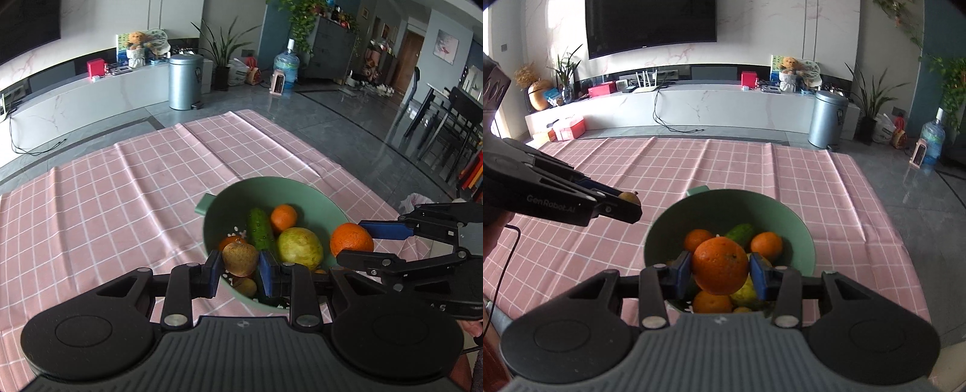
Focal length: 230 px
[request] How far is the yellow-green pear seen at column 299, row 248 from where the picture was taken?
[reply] Approximately 27.5 cm
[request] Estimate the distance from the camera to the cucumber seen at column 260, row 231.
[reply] Approximately 29.7 cm
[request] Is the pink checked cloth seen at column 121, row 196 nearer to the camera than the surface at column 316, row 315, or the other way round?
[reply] The surface at column 316, row 315
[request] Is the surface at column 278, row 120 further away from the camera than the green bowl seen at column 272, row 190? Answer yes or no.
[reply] Yes
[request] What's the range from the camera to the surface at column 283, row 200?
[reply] Approximately 34.6 cm
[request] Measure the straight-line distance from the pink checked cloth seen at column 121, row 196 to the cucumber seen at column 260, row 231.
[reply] Approximately 25.8 cm
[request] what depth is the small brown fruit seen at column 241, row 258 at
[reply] Approximately 15.0 cm
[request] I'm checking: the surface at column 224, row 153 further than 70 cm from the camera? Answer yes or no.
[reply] No
